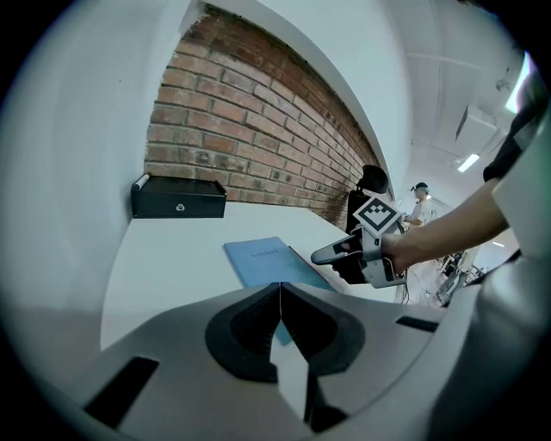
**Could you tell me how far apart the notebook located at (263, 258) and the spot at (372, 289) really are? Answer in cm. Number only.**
30.6

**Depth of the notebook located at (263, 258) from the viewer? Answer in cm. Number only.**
26.1

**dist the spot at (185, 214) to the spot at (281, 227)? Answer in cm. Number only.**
29.6

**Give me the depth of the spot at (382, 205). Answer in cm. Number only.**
19.7

